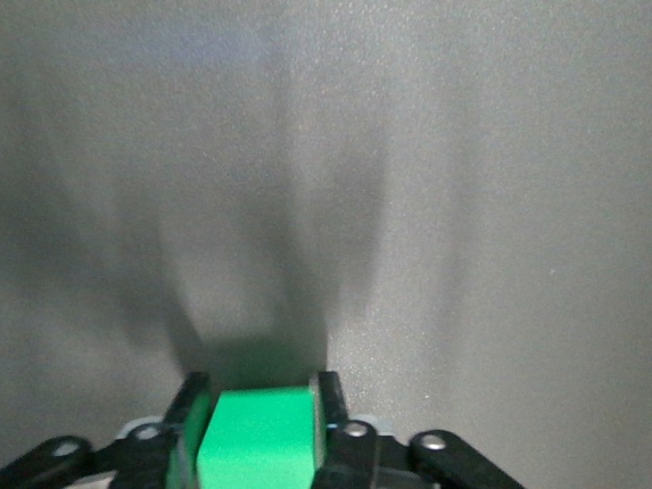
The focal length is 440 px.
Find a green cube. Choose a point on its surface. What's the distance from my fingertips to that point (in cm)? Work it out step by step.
Where the fingertips would meet: pixel (263, 416), depth ≈ 16.4 cm
Green cube: pixel (256, 461), depth ≈ 13.0 cm
Forward = object depth - fingertip depth = 13.0 - 16.4 = -3.4 cm
Right of the fingertips ≈ 0.0 cm
Down from the fingertips ≈ 0.1 cm
Total distance = √(forward² + right² + down²) = √((-3.4)² + 0.0² + 0.1²) = 3.4 cm
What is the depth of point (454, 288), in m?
0.16
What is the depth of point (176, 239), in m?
0.15
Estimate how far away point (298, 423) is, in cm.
14.4
